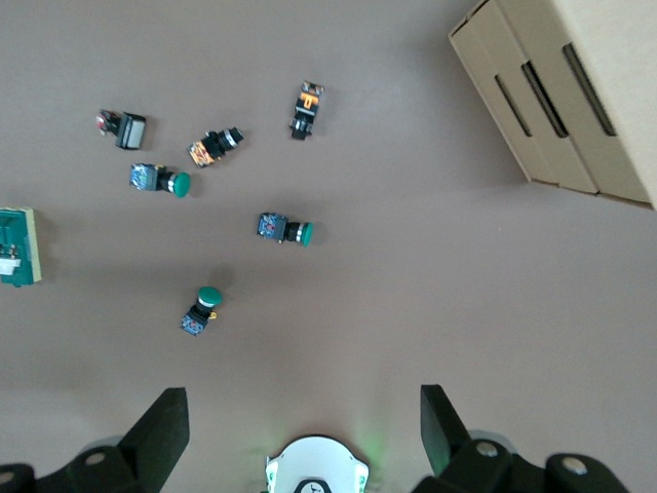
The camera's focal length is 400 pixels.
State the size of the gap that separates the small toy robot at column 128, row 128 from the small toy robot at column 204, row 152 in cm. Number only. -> 7.3
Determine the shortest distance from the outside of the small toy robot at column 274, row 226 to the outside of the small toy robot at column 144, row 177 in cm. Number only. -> 11.4
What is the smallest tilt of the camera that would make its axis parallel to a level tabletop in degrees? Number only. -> 75
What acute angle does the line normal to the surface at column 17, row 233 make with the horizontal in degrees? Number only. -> 21
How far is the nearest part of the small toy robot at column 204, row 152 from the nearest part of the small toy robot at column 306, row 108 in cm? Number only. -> 7.1
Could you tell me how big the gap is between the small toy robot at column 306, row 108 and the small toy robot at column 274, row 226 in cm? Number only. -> 11.2
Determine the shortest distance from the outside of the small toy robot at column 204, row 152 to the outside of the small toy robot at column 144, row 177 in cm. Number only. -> 2.2
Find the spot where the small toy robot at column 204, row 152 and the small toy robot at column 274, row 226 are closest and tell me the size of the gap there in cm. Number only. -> 9.8
